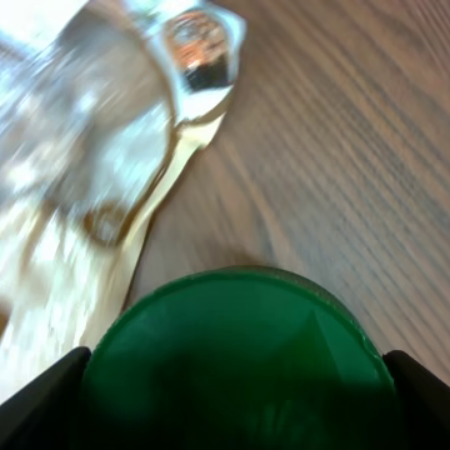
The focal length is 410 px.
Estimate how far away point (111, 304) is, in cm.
19.4
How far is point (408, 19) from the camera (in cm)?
22.0
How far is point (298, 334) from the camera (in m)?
0.077
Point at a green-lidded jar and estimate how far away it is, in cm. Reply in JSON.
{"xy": [235, 364], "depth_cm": 7.7}
